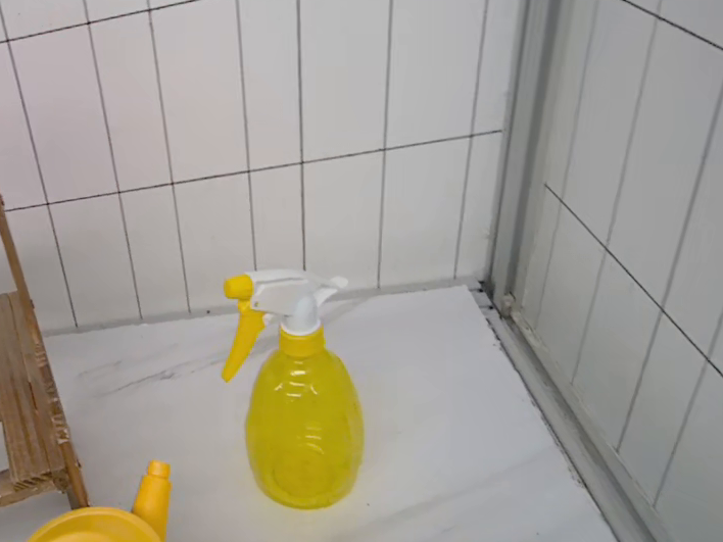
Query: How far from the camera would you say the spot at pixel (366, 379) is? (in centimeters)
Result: 67.4
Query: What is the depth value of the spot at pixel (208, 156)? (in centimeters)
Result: 70.6
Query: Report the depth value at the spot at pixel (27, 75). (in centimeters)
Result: 62.1
